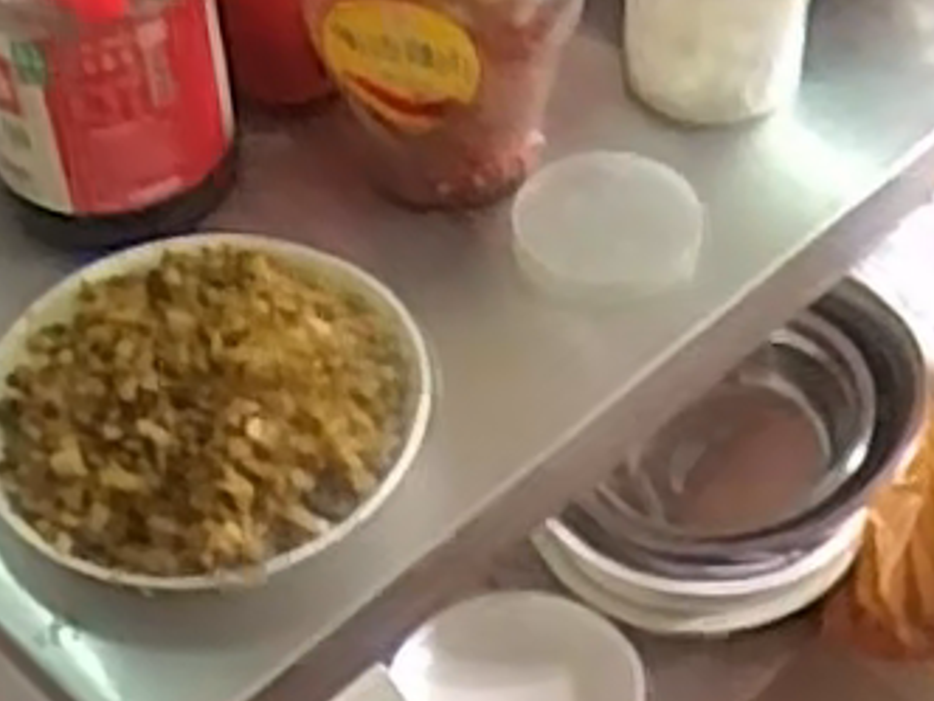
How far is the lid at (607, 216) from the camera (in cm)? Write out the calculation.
Edges: (510, 224), (706, 224)
Physical size ≈ 9.0 cm
Size in pixels = 706 - 510 = 196 px
Focal length ≈ 1910 px
Distance from the camera = focal length × physical size / size in pixels = 1910 × 9.0 / 196 = 87.7 cm
